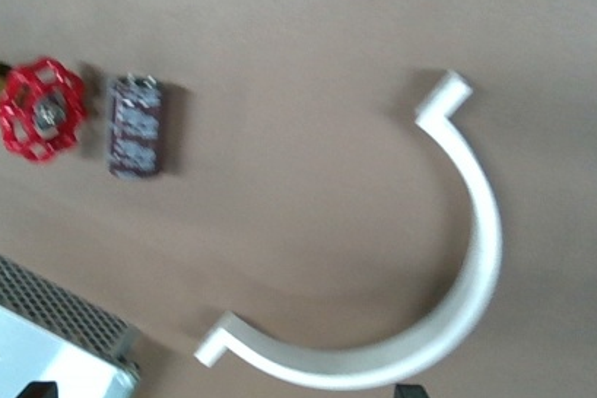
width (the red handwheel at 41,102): 4.1 centimetres
